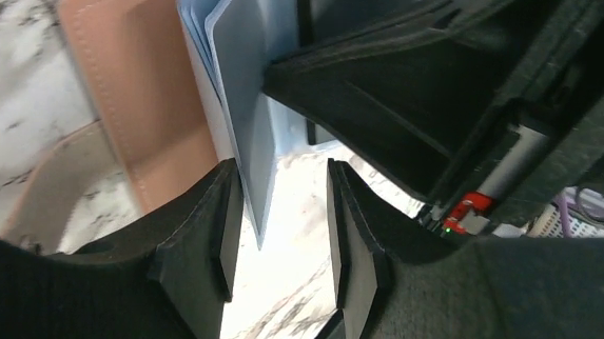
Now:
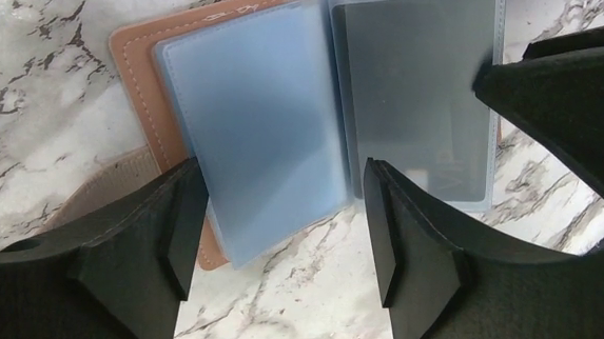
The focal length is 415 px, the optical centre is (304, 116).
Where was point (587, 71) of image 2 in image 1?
moved
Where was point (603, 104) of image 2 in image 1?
moved
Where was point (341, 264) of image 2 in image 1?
[279, 207]
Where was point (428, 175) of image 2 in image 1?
hidden
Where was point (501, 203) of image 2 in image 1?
hidden
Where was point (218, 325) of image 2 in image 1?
hidden
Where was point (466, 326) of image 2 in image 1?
on the gripper
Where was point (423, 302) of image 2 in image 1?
on the gripper
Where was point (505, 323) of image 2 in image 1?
on the gripper
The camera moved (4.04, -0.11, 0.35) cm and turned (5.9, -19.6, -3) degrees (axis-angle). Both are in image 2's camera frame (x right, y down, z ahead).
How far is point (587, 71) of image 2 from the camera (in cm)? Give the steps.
In image 1: it moved, so can't triangulate
Depth by eye ≈ 11.7 cm
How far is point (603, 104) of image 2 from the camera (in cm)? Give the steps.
In image 1: it moved, so can't triangulate
Depth by eye ≈ 11.6 cm
